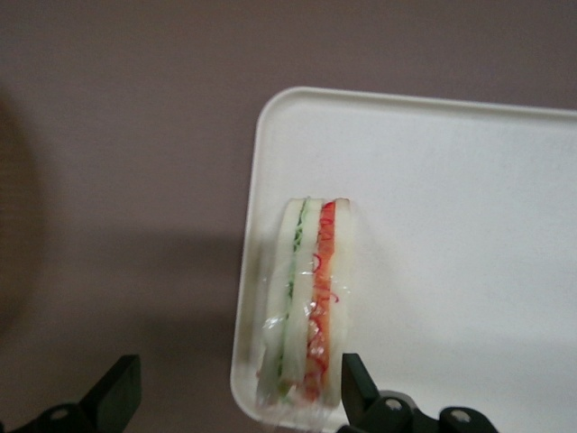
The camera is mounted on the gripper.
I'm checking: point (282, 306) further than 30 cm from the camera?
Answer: no
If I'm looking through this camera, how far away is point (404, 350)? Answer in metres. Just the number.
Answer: 0.275
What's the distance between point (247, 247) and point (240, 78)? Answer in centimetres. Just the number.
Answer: 13.6
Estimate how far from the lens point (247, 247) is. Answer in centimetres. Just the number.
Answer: 28.2
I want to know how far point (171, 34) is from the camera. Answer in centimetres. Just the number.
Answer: 28.7
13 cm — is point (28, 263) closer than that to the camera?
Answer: no
